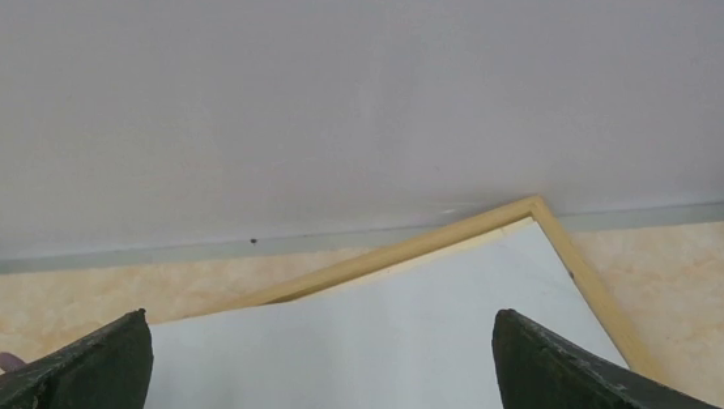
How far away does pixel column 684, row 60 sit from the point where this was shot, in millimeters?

approx. 428 mm

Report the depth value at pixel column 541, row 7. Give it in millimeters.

approx. 397 mm

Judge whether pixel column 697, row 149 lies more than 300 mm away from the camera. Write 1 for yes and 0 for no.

1

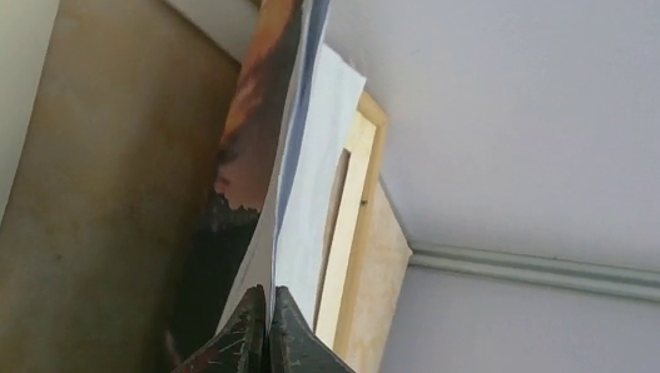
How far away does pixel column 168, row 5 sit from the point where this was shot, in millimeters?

approx. 278 mm

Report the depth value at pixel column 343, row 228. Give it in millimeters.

approx. 492 mm

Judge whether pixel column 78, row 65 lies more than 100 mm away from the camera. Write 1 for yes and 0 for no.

1

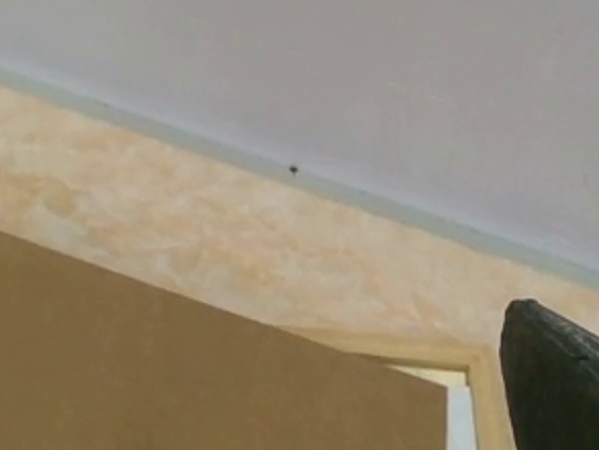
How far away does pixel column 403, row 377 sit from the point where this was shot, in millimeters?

approx. 534 mm

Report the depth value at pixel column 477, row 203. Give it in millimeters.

approx. 650 mm

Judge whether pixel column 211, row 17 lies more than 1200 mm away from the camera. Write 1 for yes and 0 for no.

0

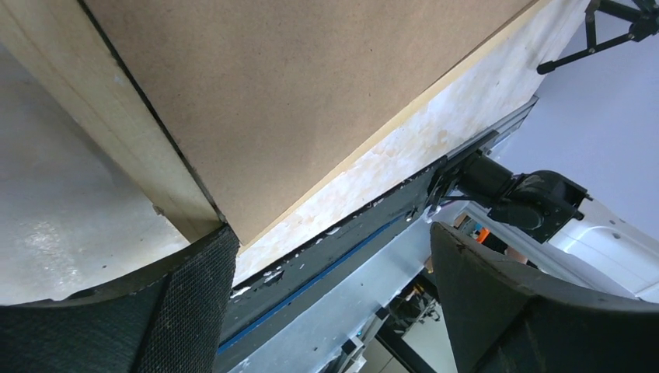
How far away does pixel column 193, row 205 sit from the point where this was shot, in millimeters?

approx. 132 mm

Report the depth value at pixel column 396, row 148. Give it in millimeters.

approx. 280 mm

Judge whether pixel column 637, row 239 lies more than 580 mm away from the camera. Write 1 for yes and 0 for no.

0

